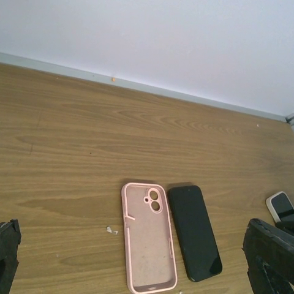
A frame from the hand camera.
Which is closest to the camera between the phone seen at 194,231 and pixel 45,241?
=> Pixel 45,241 is closer to the camera.
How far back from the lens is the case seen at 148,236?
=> Approximately 14.0 in.
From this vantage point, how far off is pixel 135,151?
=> That's 16.3 in.
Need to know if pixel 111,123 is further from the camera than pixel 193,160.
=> no
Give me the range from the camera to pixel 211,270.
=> 15.1 in, roughly.
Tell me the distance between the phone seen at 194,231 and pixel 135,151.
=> Best guess: 6.5 in.
